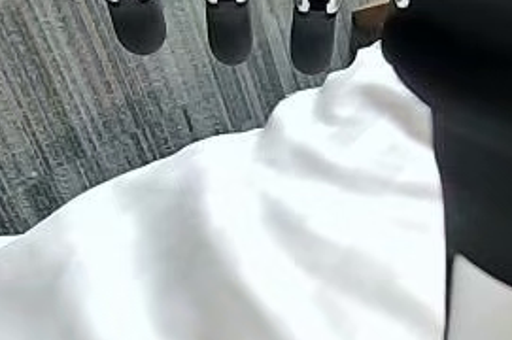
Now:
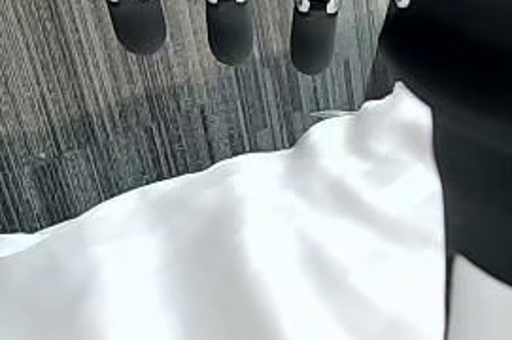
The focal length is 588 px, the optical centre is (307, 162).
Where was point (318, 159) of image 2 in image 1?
[286, 131]
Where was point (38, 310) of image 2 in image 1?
[27, 289]
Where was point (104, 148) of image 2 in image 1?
[93, 159]
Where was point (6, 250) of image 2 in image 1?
out of view
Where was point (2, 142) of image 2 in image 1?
out of view
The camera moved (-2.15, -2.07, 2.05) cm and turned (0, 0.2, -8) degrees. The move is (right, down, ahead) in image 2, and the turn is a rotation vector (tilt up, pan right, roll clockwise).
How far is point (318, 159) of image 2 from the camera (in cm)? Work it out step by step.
Same point in image 1: (286, 131)
Lens distortion: small
Without the rotation = (286, 131) rotated by (0, -0.2, 8) degrees = (288, 128)
Shift in y = 128 - 159 = -31 px
Pixels from centre = 128 - 162 = -34 px
Depth = (focal length * move down - pixels from centre * move ahead) / shift = (588 * (-2.07) - (-34) * 2.05) / (-31) = (-1217.16 - (-69.7)) / (-31) = -1147.46 / (-31) = 37.0 cm
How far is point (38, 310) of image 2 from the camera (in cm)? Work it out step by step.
Same point in image 1: (27, 289)
Lens distortion: small
Without the rotation = (27, 289) rotated by (0, -0.2, 8) degrees = (9, 249)
Shift in y = 249 - 310 = -61 px
Pixels from centre = 249 - 162 = 87 px
Depth = (focal length * move down - pixels from centre * move ahead) / shift = (588 * (-2.07) - 87 * 2.05) / (-61) = (-1217.16 - 178.35) / (-61) = -1395.51 / (-61) = 22.9 cm
